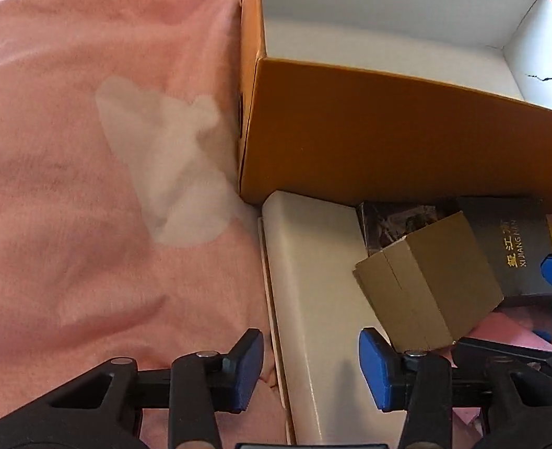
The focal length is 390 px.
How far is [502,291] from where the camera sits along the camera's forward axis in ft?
0.69

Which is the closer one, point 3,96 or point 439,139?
point 3,96

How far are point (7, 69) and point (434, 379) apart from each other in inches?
8.22

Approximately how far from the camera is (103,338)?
137mm

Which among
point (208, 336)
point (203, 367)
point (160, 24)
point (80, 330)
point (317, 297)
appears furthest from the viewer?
point (160, 24)

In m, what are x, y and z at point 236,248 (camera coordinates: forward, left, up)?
(0.206, 0.021, -0.013)

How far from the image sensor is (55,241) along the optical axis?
0.14 meters

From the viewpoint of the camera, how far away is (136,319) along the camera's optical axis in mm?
153

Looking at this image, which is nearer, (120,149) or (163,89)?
(120,149)

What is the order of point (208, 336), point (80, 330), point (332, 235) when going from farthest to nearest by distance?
point (332, 235) → point (208, 336) → point (80, 330)

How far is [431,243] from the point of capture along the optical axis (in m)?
0.18

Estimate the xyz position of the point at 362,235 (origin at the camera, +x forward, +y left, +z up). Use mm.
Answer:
(238, -54, -7)

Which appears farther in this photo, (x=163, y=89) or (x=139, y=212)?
(x=163, y=89)

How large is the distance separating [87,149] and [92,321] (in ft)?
0.26

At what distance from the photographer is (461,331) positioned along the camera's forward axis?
17.0cm

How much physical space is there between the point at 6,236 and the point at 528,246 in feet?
0.95

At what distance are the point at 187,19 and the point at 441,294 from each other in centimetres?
27.9

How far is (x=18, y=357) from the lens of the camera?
107 millimetres

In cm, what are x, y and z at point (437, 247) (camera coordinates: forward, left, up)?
(18.5, -8.2, -1.1)

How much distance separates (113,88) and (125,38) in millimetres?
47

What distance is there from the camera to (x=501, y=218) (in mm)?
233

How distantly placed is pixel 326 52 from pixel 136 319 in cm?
27.3

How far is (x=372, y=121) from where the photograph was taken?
176 millimetres
